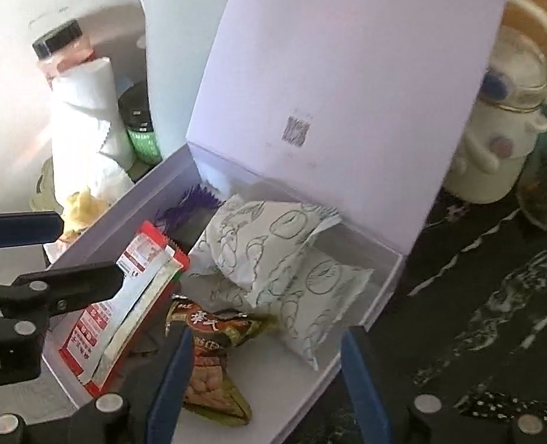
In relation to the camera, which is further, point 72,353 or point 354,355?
point 72,353

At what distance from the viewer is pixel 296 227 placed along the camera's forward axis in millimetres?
240

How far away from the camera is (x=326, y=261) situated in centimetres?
25.5

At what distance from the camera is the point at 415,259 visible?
0.30 metres

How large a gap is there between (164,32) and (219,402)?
32.3 centimetres

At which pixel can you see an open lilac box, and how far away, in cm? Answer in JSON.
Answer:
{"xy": [327, 378], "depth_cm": 21.5}

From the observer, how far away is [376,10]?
0.22 meters

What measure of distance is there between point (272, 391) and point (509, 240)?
0.849 feet

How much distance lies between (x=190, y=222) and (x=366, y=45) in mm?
212

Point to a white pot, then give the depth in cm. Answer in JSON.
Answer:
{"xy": [512, 122], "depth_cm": 23.5}

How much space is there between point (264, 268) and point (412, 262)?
14.9 cm

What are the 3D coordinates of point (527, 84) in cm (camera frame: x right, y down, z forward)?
(19.1, -10.6, 21.2)

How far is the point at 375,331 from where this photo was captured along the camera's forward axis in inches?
10.58

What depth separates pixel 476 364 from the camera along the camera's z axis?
0.24 m

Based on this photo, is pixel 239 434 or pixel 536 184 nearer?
pixel 239 434

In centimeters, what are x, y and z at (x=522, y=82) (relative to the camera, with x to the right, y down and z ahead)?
(18.5, -10.6, 21.1)

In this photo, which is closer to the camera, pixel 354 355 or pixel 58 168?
pixel 354 355

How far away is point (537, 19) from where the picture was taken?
0.593ft

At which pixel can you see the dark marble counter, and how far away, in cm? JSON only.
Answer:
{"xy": [534, 331], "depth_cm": 24.4}

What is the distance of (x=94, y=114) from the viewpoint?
32.9cm
